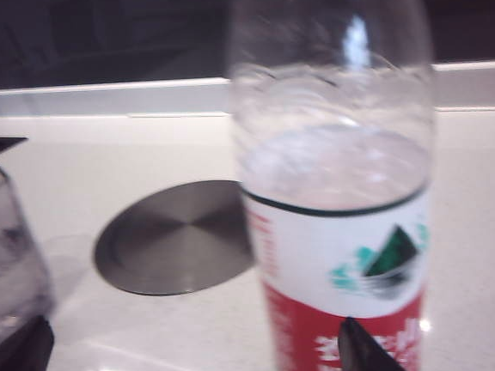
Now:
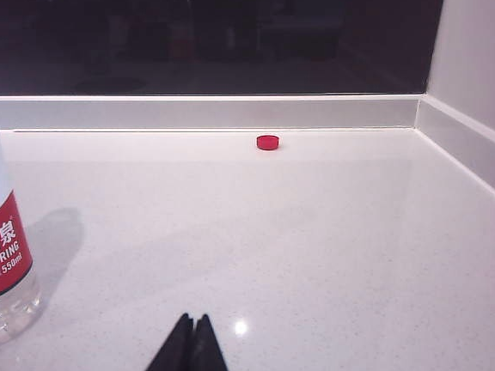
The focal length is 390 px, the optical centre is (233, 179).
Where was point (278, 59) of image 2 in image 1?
out of view
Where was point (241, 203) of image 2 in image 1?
out of view
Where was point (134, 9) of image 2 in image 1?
out of view
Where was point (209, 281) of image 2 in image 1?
out of view
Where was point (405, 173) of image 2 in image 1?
out of view
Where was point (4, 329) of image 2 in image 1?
out of view
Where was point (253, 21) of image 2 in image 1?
out of view
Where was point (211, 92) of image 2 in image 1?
[492, 57]
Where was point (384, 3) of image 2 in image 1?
out of view
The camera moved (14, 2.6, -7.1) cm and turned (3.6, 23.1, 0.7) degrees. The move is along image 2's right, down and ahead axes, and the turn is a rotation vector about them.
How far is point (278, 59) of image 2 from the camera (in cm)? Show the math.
Match in image 1: out of view, so can't triangulate
Depth by eye ≈ 64.0 cm
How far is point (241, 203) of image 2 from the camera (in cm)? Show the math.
Match in image 1: out of view, so can't triangulate
Depth by eye ≈ 41.6 cm
